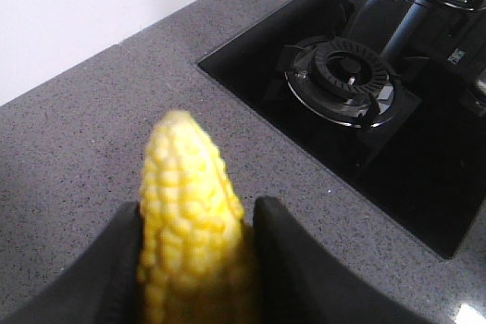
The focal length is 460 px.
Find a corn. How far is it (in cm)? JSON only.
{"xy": [196, 276], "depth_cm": 9.2}
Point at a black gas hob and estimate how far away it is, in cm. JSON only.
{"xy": [400, 114], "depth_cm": 67.4}
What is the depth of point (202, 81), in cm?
65.9
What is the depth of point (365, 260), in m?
0.52
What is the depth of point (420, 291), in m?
0.51
